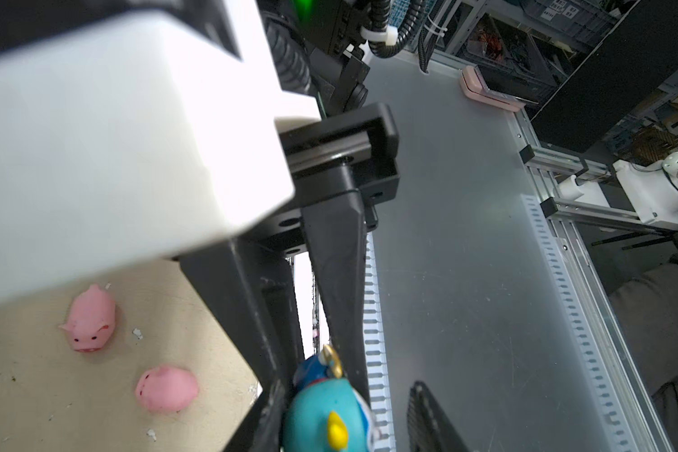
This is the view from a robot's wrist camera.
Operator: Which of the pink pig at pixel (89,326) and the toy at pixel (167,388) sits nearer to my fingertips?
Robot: The toy
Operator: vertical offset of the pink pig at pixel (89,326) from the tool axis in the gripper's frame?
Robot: 9.3 cm down
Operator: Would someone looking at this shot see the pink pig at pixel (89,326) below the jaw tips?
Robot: No
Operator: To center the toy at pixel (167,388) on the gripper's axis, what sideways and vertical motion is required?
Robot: 14.8 cm to the left, 13.6 cm down
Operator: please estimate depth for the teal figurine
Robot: 7.9 cm
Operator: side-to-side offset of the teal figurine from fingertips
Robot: 0.5 cm to the left
